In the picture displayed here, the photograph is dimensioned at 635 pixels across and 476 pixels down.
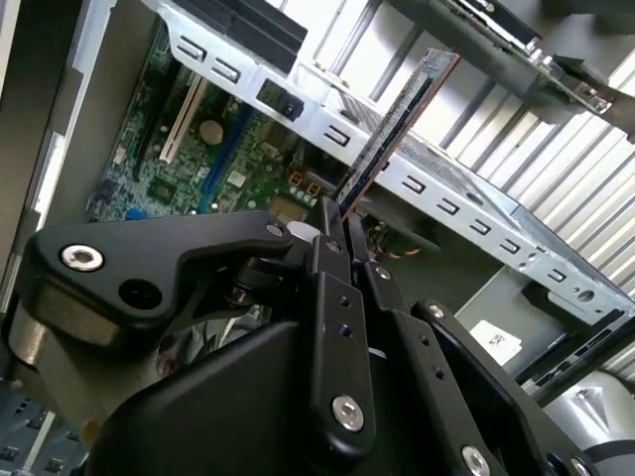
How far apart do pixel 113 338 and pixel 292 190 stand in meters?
0.30

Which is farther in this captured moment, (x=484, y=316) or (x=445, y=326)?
(x=484, y=316)

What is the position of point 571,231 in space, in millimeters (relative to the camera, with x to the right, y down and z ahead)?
(261, -6, 398)

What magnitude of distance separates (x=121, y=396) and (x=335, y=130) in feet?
0.46

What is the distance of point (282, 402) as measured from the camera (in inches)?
2.66

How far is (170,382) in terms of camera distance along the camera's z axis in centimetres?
6.2

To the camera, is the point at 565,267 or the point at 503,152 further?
the point at 503,152

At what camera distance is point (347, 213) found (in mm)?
150

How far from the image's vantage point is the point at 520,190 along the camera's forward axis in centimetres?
37.6

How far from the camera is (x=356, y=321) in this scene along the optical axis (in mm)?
88

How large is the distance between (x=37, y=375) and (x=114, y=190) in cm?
31.7

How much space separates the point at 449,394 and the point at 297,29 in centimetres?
17.1

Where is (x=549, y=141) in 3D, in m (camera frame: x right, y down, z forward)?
(0.211, -0.087, 0.352)

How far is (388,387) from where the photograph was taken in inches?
3.23

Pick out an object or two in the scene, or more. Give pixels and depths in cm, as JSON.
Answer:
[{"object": "ram", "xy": [391, 124], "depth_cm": 14.1}]

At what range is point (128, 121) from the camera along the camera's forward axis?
1.066ft

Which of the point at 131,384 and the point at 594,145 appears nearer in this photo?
the point at 131,384

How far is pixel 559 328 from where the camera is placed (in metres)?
0.26
